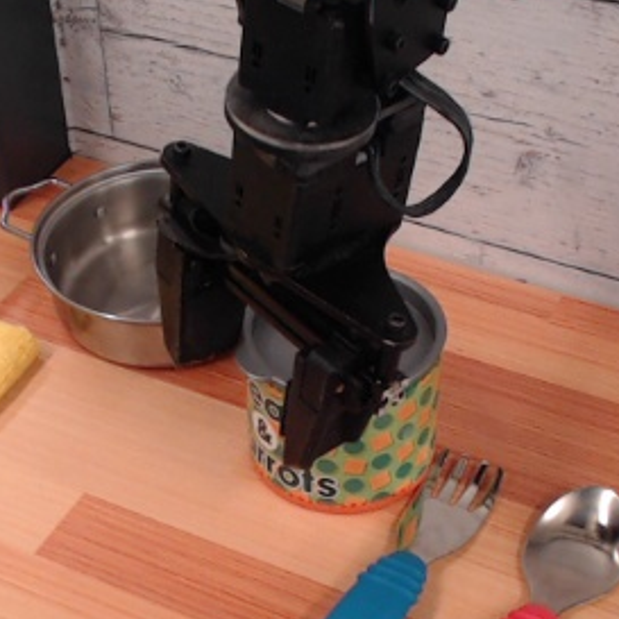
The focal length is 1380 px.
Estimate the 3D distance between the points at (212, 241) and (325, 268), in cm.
4.7
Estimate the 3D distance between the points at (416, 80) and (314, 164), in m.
0.043
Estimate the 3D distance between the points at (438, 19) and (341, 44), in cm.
3.6
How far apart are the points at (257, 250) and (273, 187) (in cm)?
2.4
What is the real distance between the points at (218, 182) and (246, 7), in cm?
7.4
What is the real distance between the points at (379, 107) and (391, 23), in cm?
3.2
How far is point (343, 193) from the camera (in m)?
0.368
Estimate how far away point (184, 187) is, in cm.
40.2
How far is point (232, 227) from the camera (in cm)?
38.6
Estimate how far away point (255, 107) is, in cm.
34.9
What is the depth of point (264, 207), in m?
0.370
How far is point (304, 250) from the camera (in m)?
0.372
